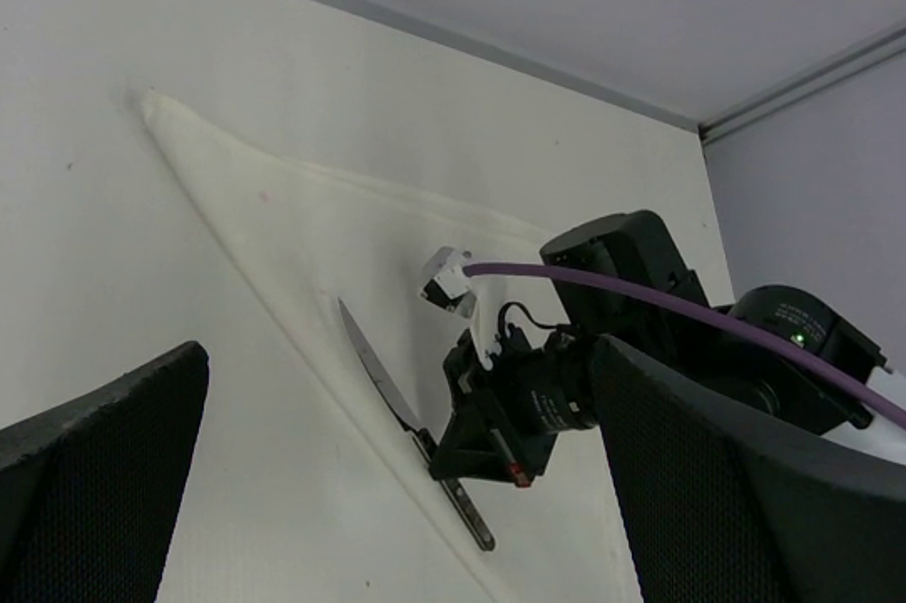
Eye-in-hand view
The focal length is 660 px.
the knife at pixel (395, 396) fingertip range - 15.1 inches.
